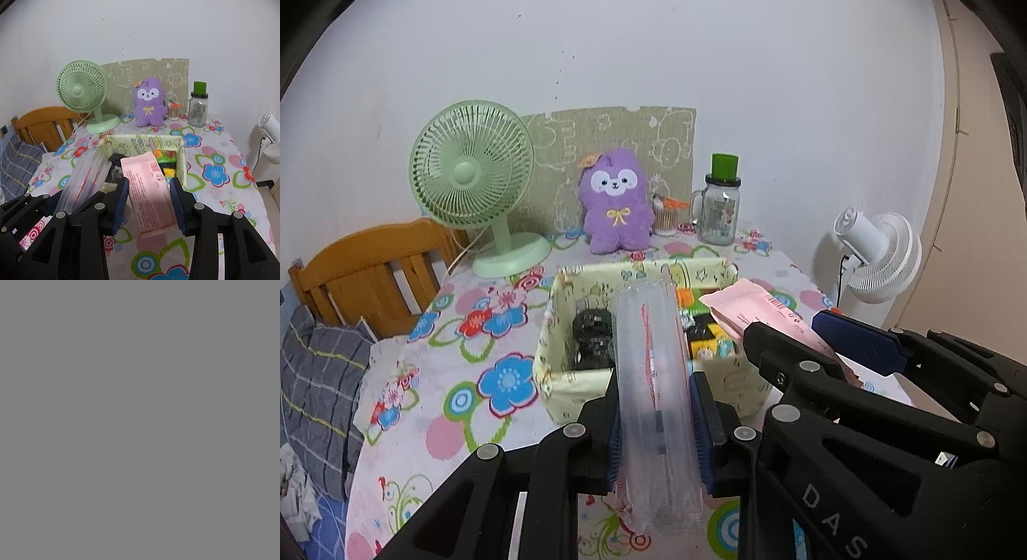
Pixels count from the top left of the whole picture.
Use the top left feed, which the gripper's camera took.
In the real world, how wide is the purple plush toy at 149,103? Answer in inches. 4.9
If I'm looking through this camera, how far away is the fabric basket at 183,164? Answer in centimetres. 23.0
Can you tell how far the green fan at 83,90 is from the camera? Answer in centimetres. 40.0
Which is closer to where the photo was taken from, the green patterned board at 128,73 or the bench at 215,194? bench
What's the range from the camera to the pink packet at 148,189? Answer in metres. 0.118
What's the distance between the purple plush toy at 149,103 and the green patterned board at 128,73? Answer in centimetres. 20.3
